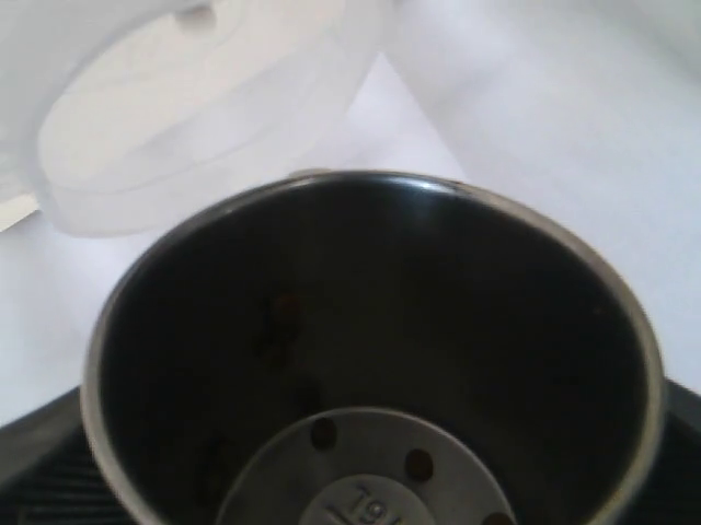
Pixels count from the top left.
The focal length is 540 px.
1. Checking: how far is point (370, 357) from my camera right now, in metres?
0.117 metres.
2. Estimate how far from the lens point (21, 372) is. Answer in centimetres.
41.6 centimetres.
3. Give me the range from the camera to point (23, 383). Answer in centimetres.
41.4 centimetres.
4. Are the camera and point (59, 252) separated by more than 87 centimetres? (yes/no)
No.
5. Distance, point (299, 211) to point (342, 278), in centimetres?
2.0 centimetres.
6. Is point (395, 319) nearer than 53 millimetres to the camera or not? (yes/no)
No.
